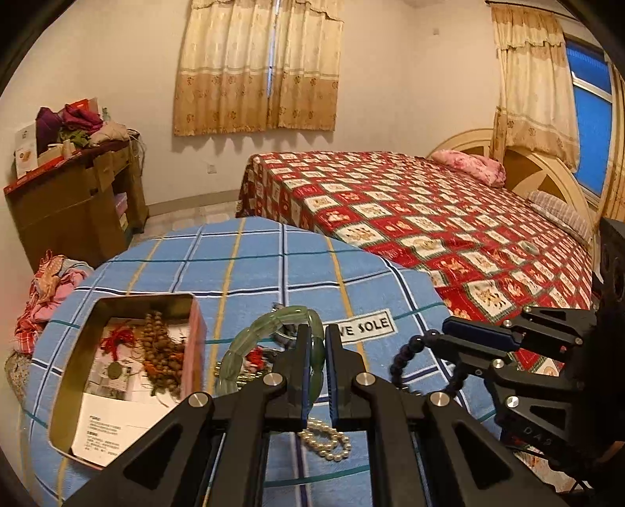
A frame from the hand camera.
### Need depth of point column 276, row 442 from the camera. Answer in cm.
15.1

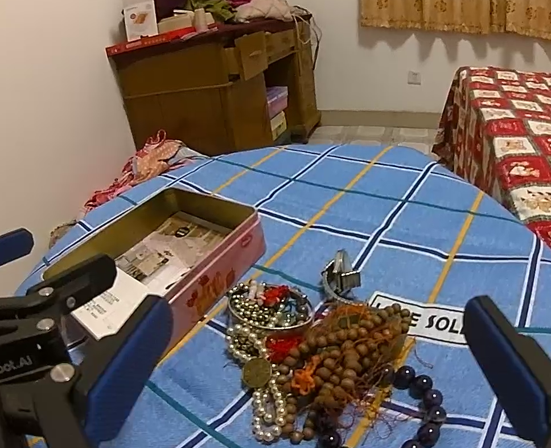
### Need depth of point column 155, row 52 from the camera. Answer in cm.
122.4

